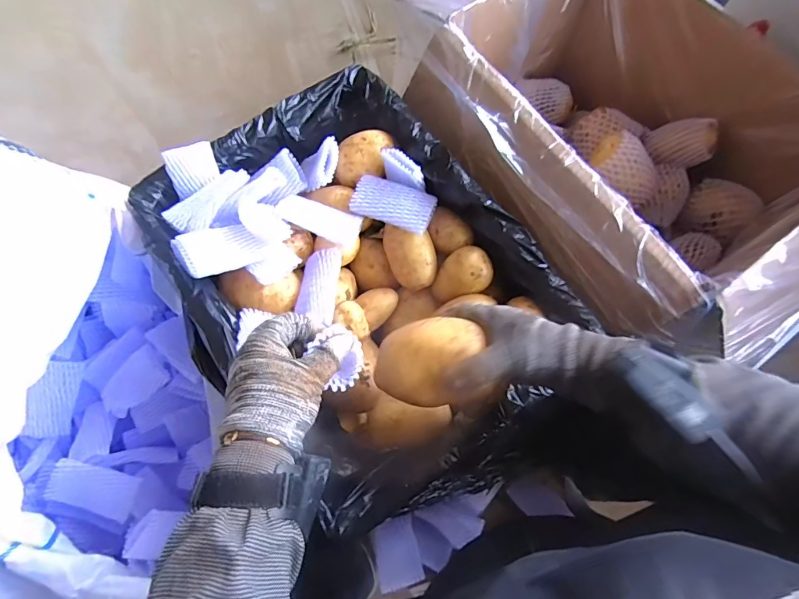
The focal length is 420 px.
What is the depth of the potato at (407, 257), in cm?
54.8
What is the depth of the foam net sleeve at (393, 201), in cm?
53.4
